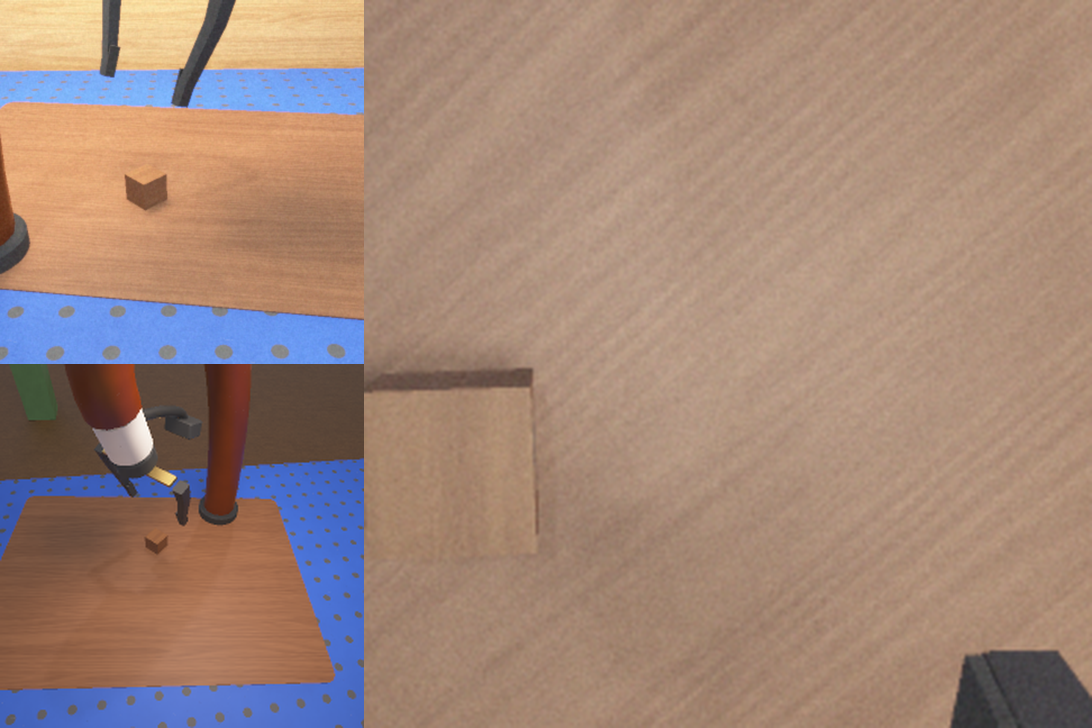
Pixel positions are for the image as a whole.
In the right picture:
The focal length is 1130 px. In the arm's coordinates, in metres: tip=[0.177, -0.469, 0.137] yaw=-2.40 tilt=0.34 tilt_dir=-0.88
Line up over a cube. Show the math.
Cube: at (451, 464)
Going straight down, the gripper lands at: (514, 516)
Gap right in the picture ≈ -0.012 m
Gap up in the picture ≈ 0.011 m
Picture right, in the arm's axes = (cos(yaw), sin(yaw)) = (cos(-2.40), sin(-2.40)) = (-0.737, -0.675)
Picture up, in the arm's axes = (-sin(yaw), cos(yaw)) = (0.675, -0.737)
Move = gap right * picture right + gap up * picture up = -0.012 * (-0.737, -0.675) + 0.011 * (0.675, -0.737) = (0.016, 0.000) m
Target = tip + move = (0.177, -0.469) + (0.016, 0.000) = (0.193, -0.469) m
Distance to move = sqrt(0.016^2 + 0.000^2) = 0.016 m
Lined up before moving (within 0.02 m)? 0.016 < 0.02, so yes
